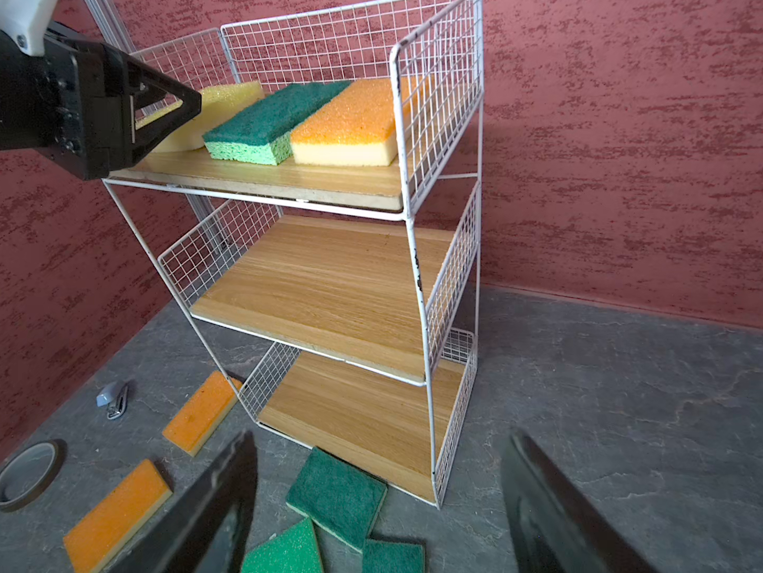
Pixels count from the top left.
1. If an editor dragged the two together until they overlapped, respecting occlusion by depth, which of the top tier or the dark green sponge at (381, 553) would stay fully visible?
the top tier
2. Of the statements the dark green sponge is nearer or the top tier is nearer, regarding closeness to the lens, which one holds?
the top tier is nearer
